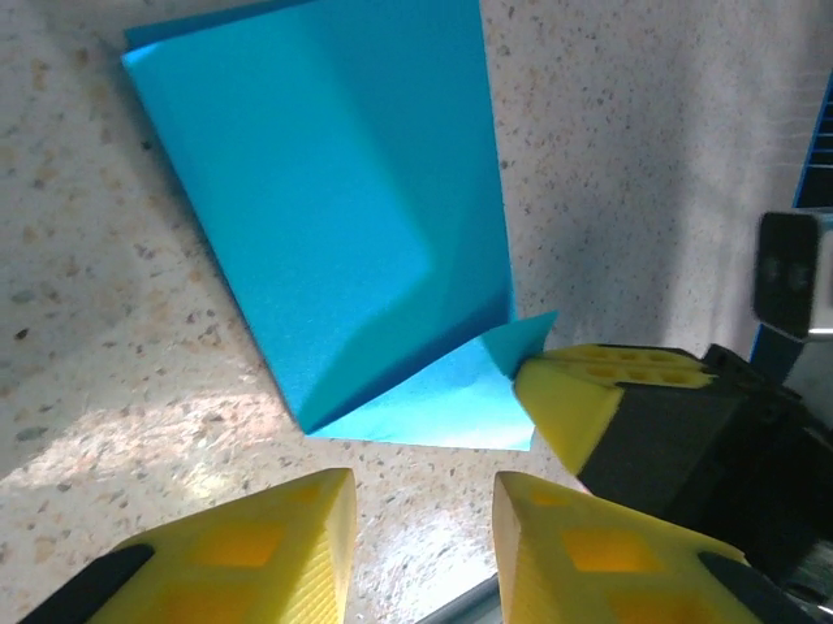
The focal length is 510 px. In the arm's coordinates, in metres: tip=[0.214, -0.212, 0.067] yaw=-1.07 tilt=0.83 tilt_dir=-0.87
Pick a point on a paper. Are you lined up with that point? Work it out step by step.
Paper: at (326, 129)
Going straight down, the gripper lands at: (260, 394)
Gap right in the picture ≈ 0.023 m
Gap up in the picture ≈ 0.065 m
Picture right, in the arm's axes = (cos(yaw), sin(yaw)) = (cos(-1.07), sin(-1.07)) = (0.480, -0.877)
Picture up, in the arm's axes = (-sin(yaw), cos(yaw)) = (0.877, 0.480)
Move = gap right · picture right + gap up · picture up = 0.023 · (0.480, -0.877) + 0.065 · (0.877, 0.480) = (0.068, 0.011) m
Goal = tip + move = (0.214, -0.212) + (0.068, 0.011) = (0.282, -0.201) m
Distance to move = √(0.068² + 0.011²) = 0.069 m
Lined up (within 0.02 m)? 0.069 ≥ 0.02, so no
